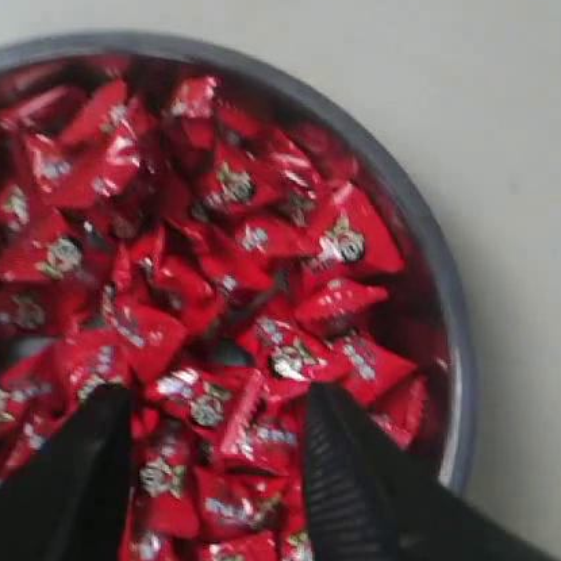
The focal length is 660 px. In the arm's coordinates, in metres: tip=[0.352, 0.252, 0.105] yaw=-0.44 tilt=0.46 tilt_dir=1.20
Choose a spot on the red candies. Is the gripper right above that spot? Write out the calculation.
Red candies: pixel (62, 256)
Spot straight below the gripper: (224, 379)
Error right in the picture ≈ -0.057 m
Error up in the picture ≈ 0.041 m
Picture right, in the arm's axes = (cos(yaw), sin(yaw)) = (cos(-0.44), sin(-0.44)) = (0.905, -0.426)
Picture up, in the arm's axes = (-sin(yaw), cos(yaw)) = (0.426, 0.905)
Move = error right × picture right + error up × picture up = -0.057 × (0.905, -0.426) + 0.041 × (0.426, 0.905) = (-0.034, 0.061) m
Goal = tip + move = (0.352, 0.252) + (-0.034, 0.061) = (0.318, 0.313) m
Distance to move = √((-0.034)² + 0.061²) = 0.070 m
Lined up (within 0.02 m)? 0.070 ≥ 0.02, so no
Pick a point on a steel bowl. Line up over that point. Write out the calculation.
Steel bowl: pixel (429, 246)
Spot straight below the gripper: (224, 379)
Error right in the picture ≈ 0.065 m
Error up in the picture ≈ 0.045 m
Picture right, in the arm's axes = (cos(yaw), sin(yaw)) = (cos(-0.44), sin(-0.44)) = (0.905, -0.426)
Picture up, in the arm's axes = (-sin(yaw), cos(yaw)) = (0.426, 0.905)
Move = error right × picture right + error up × picture up = 0.065 × (0.905, -0.426) + 0.045 × (0.426, 0.905) = (0.078, 0.013) m
Goal = tip + move = (0.352, 0.252) + (0.078, 0.013) = (0.430, 0.265) m
Distance to move = √(0.078² + 0.013²) = 0.079 m
Lined up to begin with (within 0.02 m)? 0.079 ≥ 0.02, so no
